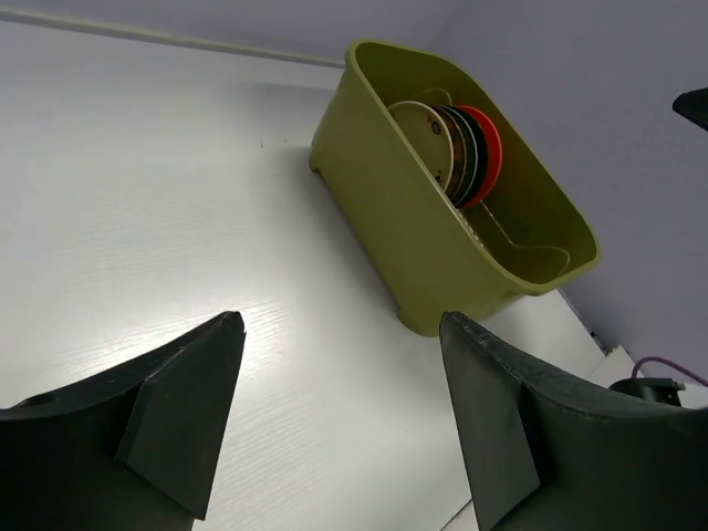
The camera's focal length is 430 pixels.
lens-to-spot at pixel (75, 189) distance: 40.9 centimeters
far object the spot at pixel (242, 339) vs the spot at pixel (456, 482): the spot at pixel (456, 482)
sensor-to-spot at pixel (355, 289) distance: 52.7 centimeters
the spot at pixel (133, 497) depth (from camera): 7.8 centimeters
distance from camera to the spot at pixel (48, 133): 42.6 centimeters
